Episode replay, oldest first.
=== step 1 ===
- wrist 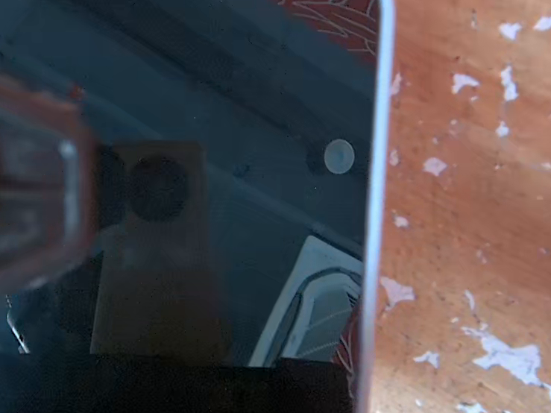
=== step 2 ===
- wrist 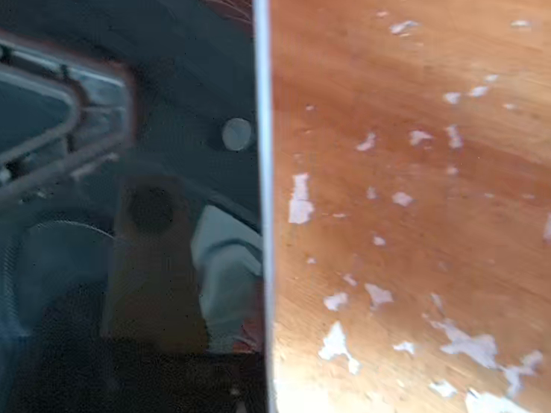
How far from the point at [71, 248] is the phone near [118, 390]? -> 33 millimetres
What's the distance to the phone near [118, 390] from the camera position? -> 112 millimetres
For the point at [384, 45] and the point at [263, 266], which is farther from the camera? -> the point at [384, 45]
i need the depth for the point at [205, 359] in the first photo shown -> 87 millimetres
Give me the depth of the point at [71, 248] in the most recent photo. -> 111 millimetres
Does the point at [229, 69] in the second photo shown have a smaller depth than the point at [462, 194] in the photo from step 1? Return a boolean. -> true
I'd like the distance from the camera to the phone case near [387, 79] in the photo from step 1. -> 94 millimetres
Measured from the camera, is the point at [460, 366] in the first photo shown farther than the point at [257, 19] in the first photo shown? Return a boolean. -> true
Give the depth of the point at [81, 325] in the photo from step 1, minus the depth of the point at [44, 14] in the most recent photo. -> -27 millimetres
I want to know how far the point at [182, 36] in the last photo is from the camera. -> 116 millimetres
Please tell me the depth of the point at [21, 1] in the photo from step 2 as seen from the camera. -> 107 millimetres
